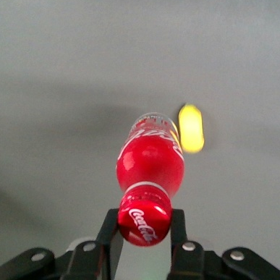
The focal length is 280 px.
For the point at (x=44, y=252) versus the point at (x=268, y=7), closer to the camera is the point at (x=44, y=252).
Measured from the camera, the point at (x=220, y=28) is 454 millimeters away.
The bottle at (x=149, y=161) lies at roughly 181 millimeters from the camera.
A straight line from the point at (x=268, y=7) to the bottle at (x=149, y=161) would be 398 millimeters long.
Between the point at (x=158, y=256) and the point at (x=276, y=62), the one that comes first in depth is the point at (x=276, y=62).
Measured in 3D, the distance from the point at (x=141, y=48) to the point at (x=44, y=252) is 425 millimeters.
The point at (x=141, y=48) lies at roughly 481 millimeters from the camera.
